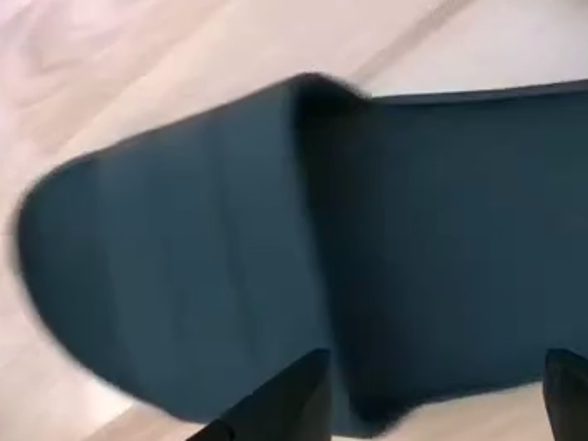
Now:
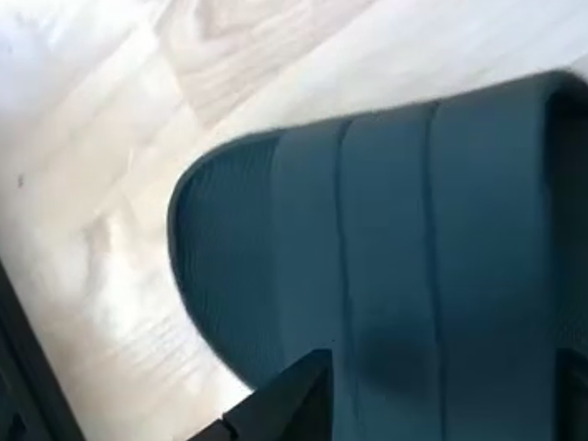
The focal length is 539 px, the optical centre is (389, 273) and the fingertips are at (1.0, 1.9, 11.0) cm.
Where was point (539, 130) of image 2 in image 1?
[289, 126]
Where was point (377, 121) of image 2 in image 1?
[174, 131]
